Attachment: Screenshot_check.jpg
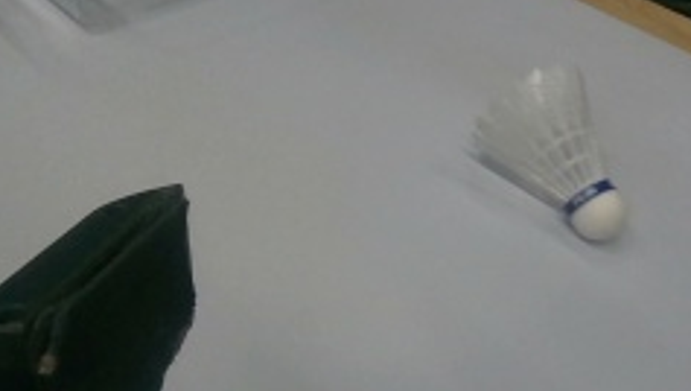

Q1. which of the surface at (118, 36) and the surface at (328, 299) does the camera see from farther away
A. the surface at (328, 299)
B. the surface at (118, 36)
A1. B.

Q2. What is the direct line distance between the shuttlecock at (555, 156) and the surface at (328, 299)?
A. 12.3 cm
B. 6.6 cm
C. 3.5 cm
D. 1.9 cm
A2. A.

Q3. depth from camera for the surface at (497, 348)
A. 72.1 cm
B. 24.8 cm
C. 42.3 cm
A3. B.

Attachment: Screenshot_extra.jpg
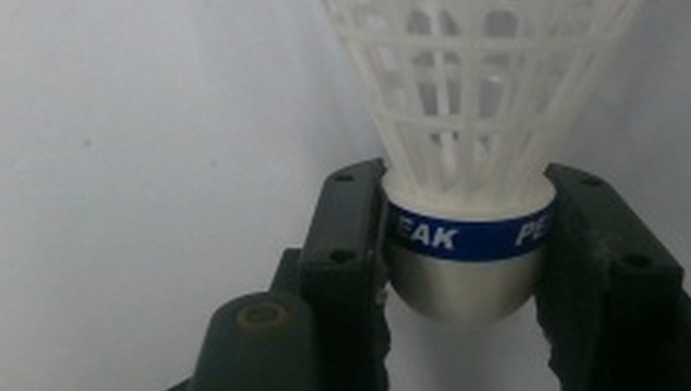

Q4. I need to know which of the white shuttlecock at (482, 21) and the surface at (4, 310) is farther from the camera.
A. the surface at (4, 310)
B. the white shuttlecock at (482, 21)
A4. A.

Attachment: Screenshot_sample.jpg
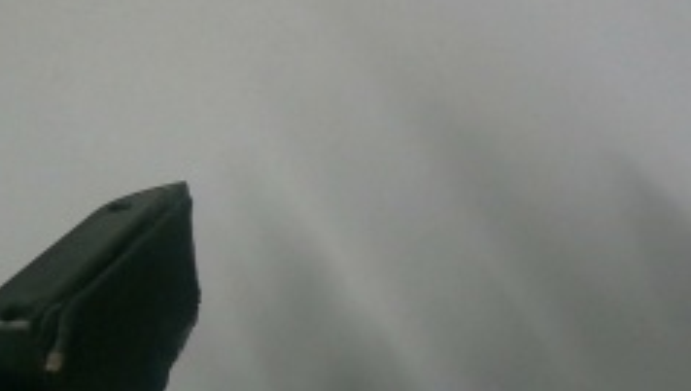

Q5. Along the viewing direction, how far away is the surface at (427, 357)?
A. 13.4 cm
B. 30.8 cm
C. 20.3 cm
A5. A.

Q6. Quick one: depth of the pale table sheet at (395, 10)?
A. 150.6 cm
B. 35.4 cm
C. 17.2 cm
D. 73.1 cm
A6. C.

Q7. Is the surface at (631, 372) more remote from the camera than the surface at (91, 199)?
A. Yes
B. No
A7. B.

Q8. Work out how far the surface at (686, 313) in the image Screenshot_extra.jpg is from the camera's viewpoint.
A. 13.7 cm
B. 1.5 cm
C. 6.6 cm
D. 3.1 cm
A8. C.

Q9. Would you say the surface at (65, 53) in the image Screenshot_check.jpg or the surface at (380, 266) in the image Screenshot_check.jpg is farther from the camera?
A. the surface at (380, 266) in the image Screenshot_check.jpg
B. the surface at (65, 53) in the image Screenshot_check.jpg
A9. B.

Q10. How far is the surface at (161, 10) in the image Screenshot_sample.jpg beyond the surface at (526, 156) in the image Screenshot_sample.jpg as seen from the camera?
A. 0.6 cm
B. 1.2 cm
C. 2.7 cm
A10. C.

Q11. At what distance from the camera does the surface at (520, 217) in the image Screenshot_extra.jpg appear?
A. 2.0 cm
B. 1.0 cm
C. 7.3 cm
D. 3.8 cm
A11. C.

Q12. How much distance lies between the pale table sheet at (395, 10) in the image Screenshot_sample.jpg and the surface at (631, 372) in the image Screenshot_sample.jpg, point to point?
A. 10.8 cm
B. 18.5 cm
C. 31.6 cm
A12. A.

